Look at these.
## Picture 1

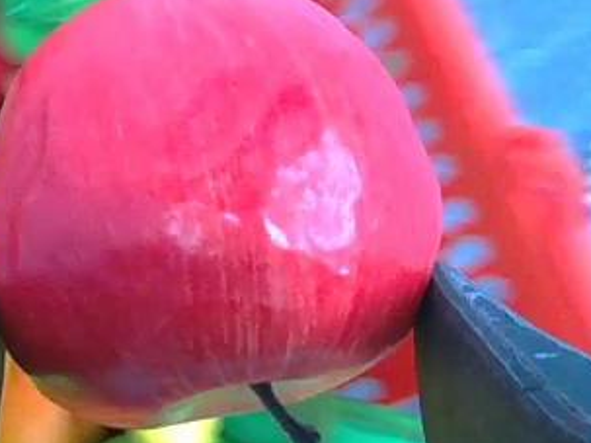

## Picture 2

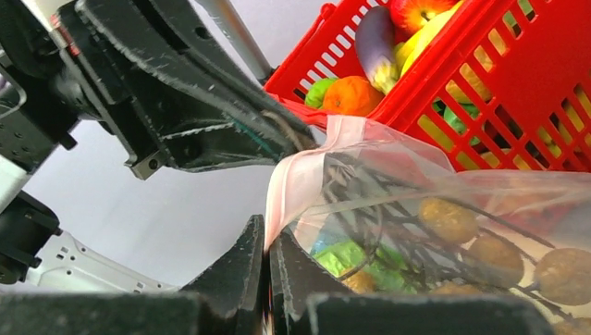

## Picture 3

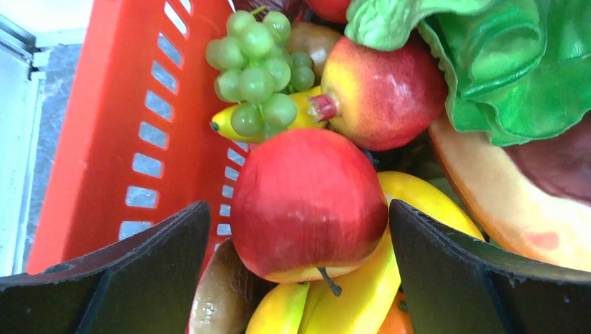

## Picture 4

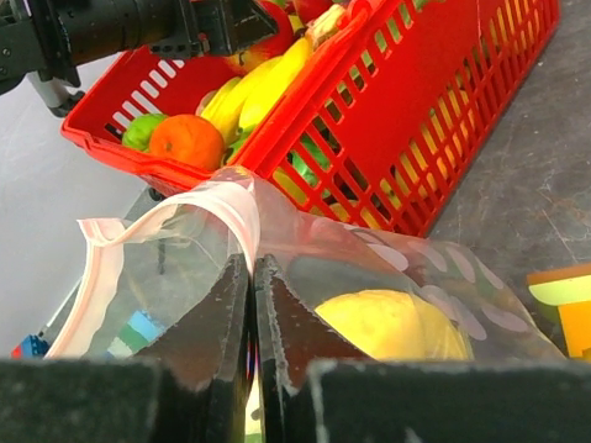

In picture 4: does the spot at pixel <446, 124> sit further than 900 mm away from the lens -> no
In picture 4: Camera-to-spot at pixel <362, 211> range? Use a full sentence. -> The spot at pixel <362, 211> sits 428 mm from the camera.
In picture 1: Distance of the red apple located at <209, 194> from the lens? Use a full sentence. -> The red apple located at <209, 194> lies at roughly 109 mm from the camera.
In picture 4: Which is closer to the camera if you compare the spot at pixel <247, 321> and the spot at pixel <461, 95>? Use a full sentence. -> Checking the spot at pixel <247, 321> against the spot at pixel <461, 95>, the one with less depth is the spot at pixel <247, 321>.
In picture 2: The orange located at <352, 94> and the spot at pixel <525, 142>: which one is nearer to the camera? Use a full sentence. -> For the orange located at <352, 94> versus the spot at pixel <525, 142>, closer to the camera is the spot at pixel <525, 142>.
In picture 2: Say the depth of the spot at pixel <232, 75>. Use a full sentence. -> The spot at pixel <232, 75> has a depth from the camera of 195 mm.
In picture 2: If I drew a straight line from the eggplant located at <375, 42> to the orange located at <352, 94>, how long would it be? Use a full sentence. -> Measured in 3D, the distance from the eggplant located at <375, 42> to the orange located at <352, 94> is 69 mm.
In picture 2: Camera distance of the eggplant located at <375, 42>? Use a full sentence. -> Looking through the camera, the eggplant located at <375, 42> is about 454 mm away.
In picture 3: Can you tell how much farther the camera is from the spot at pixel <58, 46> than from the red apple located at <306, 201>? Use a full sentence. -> Depth-wise, the spot at pixel <58, 46> exceeds the red apple located at <306, 201> by 290 mm.
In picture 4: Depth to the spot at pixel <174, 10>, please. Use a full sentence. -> In camera coordinates, the spot at pixel <174, 10> has a depth of 439 mm.
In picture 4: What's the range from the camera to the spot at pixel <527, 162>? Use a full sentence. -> Seen from the camera, the spot at pixel <527, 162> lies at a depth of 507 mm.
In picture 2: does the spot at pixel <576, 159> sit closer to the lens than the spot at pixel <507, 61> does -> no
